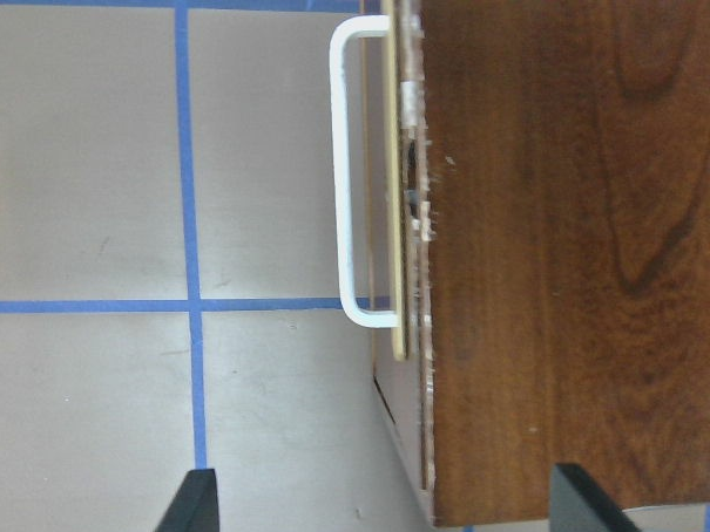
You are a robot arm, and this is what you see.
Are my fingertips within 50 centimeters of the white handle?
yep
